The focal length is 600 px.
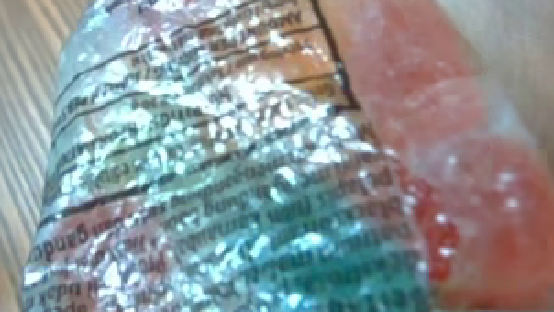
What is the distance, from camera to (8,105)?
288mm

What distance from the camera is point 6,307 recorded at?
27.0 centimetres

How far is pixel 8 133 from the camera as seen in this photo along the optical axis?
0.286 meters

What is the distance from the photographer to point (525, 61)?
17.2cm
